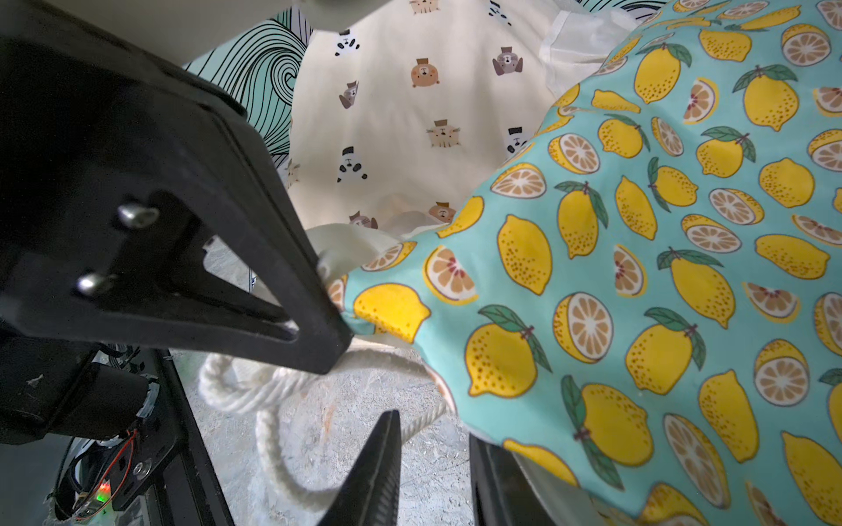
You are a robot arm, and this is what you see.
How do I reposition the tool tip sideways and up or down so it's aimed at the lemon pillowcase at 618,309? Answer in cm. -> 6.4cm to the right, 3.1cm up
What is the projected distance from the fingertips to the lemon pillowcase at 618,309 along the approach direction? Answer in cm. -> roughly 1.9cm
